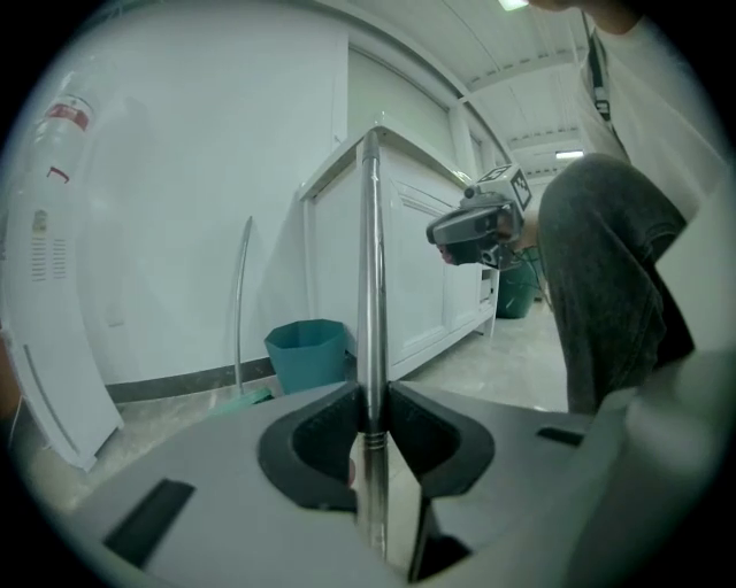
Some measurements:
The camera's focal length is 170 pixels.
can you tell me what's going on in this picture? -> a gripper is holding a shiny metal pole in a white room with a cabinet, a teal bin and a person in dark pants holding a device.
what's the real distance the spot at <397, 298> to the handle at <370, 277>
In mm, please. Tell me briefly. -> Straight line: 302 millimetres.
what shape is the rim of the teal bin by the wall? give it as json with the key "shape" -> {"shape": "polygon"}
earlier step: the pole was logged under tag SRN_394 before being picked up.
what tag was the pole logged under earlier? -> the pole was logged under tag SRN_394.
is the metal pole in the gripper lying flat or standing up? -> standing up
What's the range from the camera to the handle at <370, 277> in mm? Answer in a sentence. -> Its depth is about 111 millimetres.
